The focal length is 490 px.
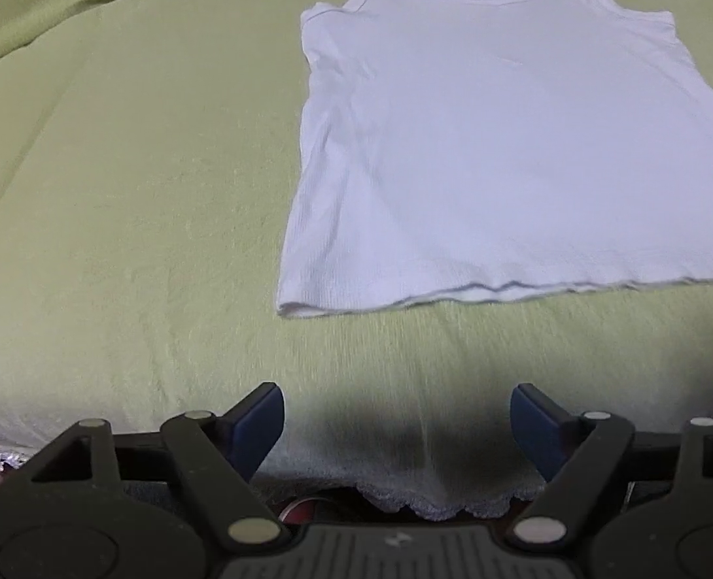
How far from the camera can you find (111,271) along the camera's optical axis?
0.295 meters

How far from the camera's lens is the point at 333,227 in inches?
10.76

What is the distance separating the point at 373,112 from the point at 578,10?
0.823 ft

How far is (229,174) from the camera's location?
0.320 meters

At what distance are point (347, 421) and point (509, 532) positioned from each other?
0.171 metres

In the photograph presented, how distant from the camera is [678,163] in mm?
266

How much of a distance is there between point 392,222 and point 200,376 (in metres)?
0.135

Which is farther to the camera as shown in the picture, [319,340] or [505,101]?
[505,101]

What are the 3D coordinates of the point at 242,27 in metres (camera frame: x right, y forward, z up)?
(-0.122, 0.437, 0.266)

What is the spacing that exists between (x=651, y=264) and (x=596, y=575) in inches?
9.21

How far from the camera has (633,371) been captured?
0.700 ft

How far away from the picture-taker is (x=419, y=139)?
0.985ft

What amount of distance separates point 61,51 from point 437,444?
0.667 metres

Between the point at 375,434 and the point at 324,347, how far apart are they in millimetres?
51

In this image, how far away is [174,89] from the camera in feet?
1.294

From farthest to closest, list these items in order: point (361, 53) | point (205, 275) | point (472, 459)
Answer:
point (361, 53)
point (205, 275)
point (472, 459)

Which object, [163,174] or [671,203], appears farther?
[163,174]

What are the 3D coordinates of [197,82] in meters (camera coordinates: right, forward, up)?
(-0.146, 0.394, 0.185)

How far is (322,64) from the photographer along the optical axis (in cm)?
35.4

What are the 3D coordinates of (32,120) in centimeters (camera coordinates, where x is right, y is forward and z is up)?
(-37.1, 43.5, 18.4)

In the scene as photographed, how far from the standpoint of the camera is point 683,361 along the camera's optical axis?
210 millimetres

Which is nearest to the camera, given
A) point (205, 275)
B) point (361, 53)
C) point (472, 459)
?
point (472, 459)

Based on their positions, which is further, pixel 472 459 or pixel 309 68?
pixel 309 68
